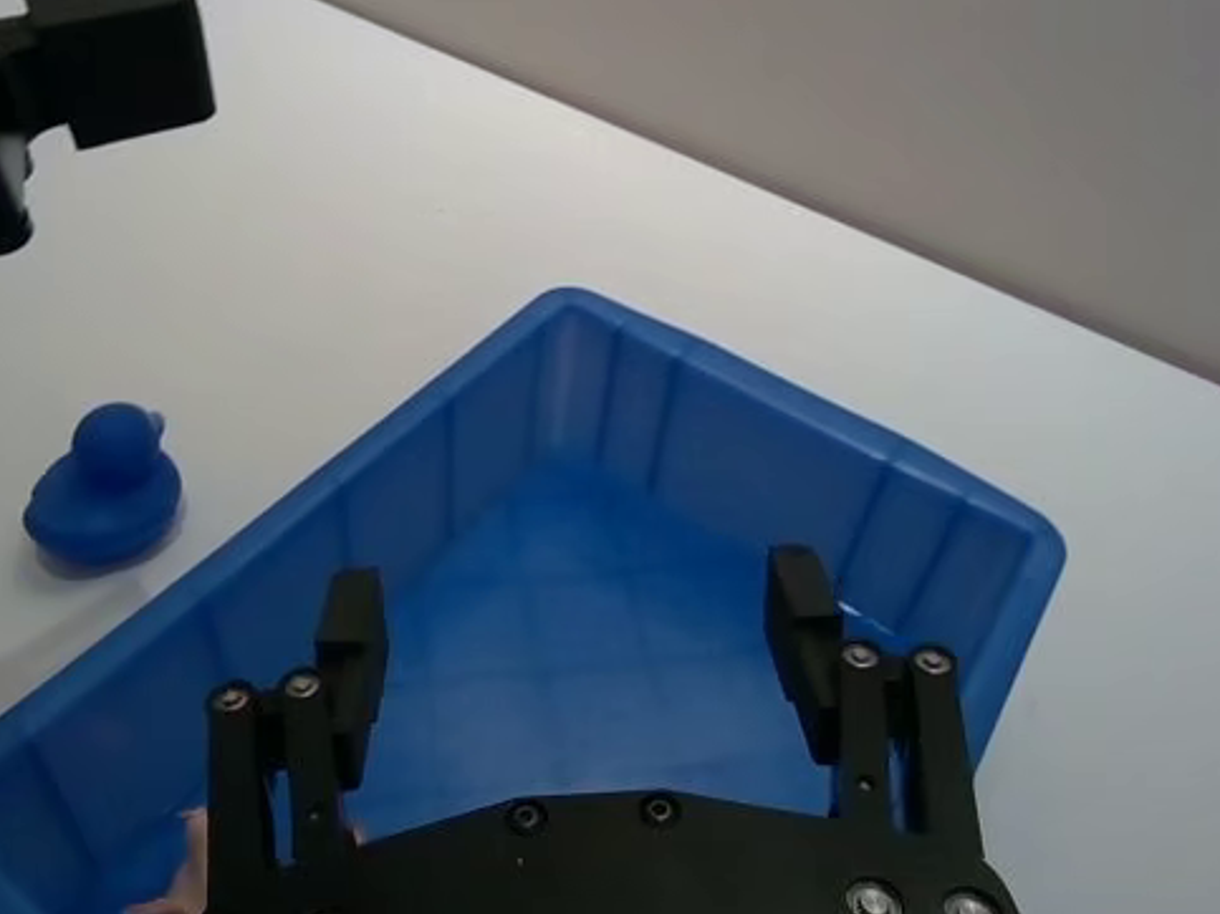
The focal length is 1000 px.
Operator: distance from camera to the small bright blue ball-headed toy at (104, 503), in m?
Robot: 0.320 m
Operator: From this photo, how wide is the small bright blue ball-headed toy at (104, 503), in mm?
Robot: 42 mm
